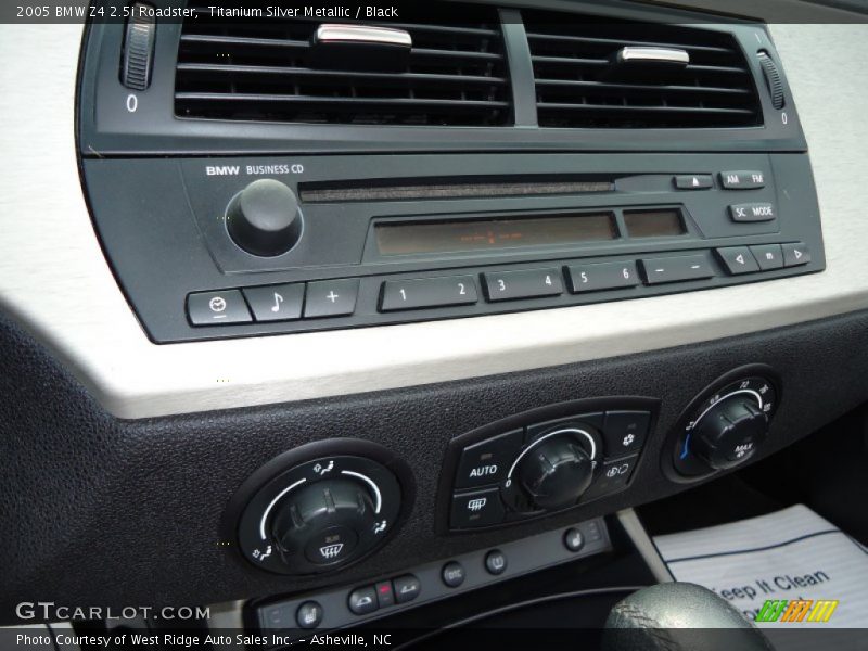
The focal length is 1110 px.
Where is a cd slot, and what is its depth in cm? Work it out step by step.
Position in the image: (450, 188)
Edges: (298, 192), (613, 183)
Span in the image = sqrt((613 - 298)^2 + (192 - 183)^2) = 315 px
Actual span ≈ 11.8 cm
Depth = focal length * actual span / span in the image = 1110 * 11.8 / 315 = 41.6 cm
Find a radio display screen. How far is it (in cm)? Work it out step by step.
Position in the image: (492, 232)
Edges: (377, 239), (615, 226)
Span in the image = sqrt((615 - 377)^2 + (239 - 226)^2) = 238 px
Actual span ≈ 9.0 cm
Depth = focal length * actual span / span in the image = 1110 * 9.0 / 238 = 42.0 cm
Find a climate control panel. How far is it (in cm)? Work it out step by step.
Position in the image: (543, 461)
Edges: (441, 500), (653, 420)
Span in the image = sqrt((653 - 441)^2 + (500 - 420)^2) = 227 px
Actual span ≈ 9.0 cm
Depth = focal length * actual span / span in the image = 1110 * 9.0 / 227 = 44.0 cm
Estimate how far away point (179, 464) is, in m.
0.376
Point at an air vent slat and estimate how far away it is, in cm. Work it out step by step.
Position in the image: (341, 73)
Edges: (178, 66), (503, 83)
Span in the image = sqrt((503 - 178)^2 + (83 - 66)^2) = 325 px
Actual span ≈ 11.4 cm
Depth = focal length * actual span / span in the image = 1110 * 11.4 / 325 = 38.9 cm
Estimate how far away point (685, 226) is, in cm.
45.7
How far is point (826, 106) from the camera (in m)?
0.516
